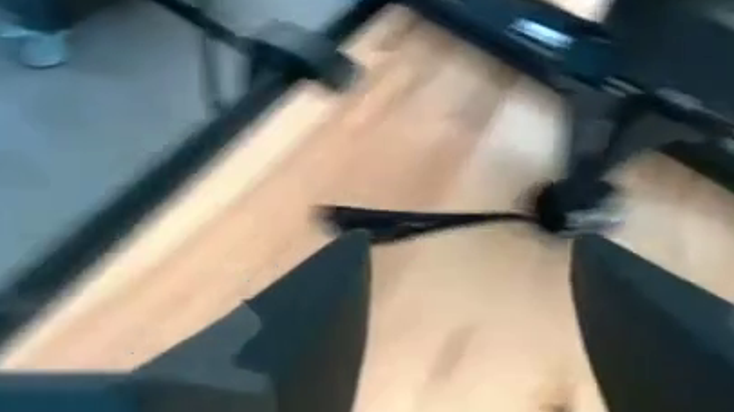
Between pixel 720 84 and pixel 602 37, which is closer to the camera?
pixel 720 84

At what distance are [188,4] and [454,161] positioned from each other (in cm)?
175.3

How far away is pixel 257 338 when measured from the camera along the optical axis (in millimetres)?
68

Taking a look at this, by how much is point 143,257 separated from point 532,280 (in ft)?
0.554

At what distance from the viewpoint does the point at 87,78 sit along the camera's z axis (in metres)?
1.554

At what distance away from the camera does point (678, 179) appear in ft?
1.165

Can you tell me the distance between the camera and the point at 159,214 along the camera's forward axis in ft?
0.816

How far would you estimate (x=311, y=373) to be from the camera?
7.0 centimetres

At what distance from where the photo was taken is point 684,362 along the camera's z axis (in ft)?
0.227

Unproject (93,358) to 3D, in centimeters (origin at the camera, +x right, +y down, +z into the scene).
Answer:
(-9.0, 5.0, 20.9)

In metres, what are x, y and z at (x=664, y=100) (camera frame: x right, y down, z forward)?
(0.133, -0.047, 0.249)

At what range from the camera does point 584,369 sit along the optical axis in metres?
0.255

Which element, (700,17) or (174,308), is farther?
(174,308)

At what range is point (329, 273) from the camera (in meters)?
0.087

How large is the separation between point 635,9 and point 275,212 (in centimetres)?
17.2

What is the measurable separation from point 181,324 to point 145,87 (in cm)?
150.2

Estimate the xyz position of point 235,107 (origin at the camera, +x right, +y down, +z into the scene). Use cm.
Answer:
(-6.4, -4.9, 29.6)

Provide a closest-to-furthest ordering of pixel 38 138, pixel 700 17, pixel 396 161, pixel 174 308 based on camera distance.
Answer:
pixel 700 17 → pixel 174 308 → pixel 396 161 → pixel 38 138

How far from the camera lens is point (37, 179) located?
134.5cm

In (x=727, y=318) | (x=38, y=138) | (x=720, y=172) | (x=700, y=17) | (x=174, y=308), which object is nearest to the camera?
(x=727, y=318)

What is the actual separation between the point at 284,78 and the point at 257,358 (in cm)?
26.9

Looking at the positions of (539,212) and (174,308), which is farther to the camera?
(539,212)

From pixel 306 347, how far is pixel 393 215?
21.3cm
